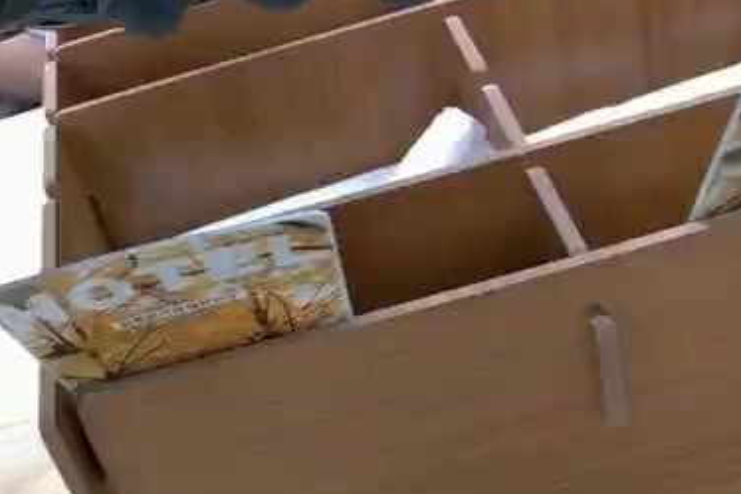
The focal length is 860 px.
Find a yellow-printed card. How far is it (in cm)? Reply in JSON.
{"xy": [167, 300], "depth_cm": 12.2}
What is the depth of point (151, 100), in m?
0.187
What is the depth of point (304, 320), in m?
0.131
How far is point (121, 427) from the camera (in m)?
0.138
